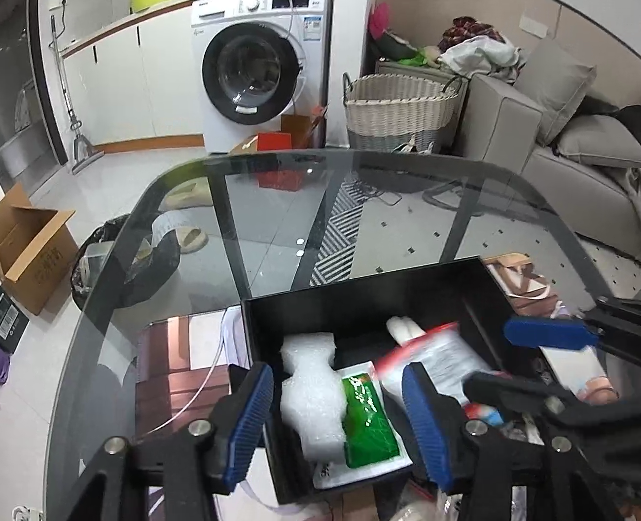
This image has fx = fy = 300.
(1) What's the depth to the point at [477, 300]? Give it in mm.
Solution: 211 mm
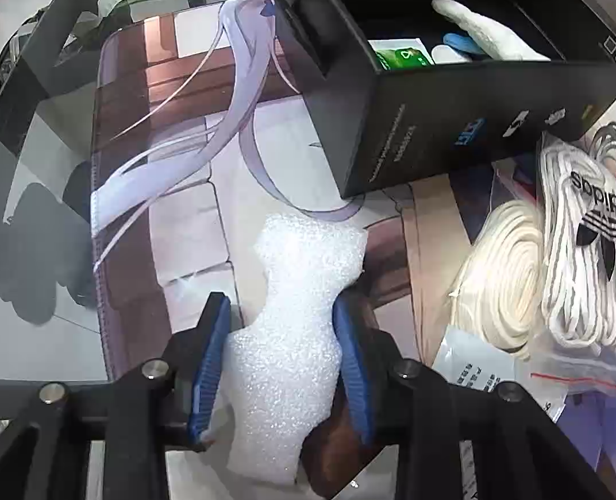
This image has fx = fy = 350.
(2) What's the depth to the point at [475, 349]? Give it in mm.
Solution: 112 mm
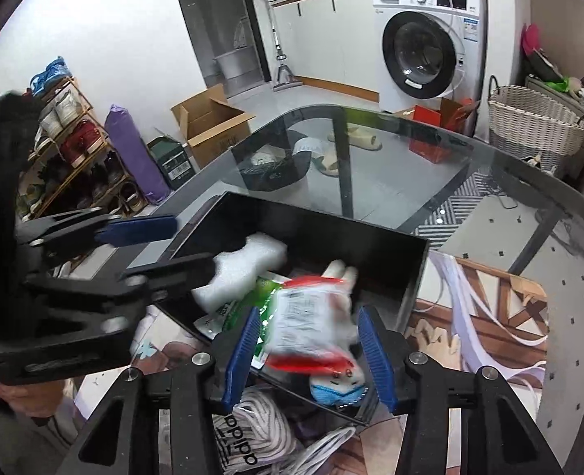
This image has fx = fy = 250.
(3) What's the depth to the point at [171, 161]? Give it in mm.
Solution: 1142 mm
